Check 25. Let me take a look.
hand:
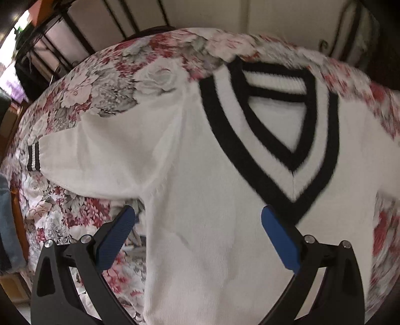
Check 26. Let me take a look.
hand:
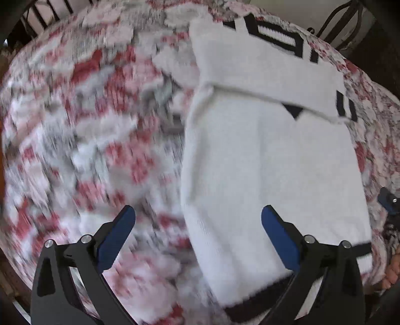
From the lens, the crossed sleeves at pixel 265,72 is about 21.0cm away.
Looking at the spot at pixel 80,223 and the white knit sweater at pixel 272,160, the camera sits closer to the spot at pixel 80,223.
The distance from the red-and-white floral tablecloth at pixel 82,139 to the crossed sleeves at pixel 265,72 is 30.1cm.
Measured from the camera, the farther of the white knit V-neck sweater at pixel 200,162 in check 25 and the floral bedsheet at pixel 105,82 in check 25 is the floral bedsheet.
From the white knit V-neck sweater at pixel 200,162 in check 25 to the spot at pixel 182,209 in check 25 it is 5.9cm.
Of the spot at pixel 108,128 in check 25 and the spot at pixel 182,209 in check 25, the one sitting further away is the spot at pixel 108,128 in check 25.
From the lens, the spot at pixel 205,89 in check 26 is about 19.7cm away.
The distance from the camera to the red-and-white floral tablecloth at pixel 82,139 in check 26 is 16.3cm.
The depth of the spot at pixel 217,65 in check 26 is 20.2cm.
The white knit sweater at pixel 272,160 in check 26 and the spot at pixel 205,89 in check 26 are 13.4cm apart.
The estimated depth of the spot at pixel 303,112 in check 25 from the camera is 17.4cm.
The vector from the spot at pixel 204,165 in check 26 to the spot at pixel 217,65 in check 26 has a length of 15.8cm.
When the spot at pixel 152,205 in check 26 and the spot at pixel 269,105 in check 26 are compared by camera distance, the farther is the spot at pixel 269,105 in check 26.
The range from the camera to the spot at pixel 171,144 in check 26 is 18.2cm.
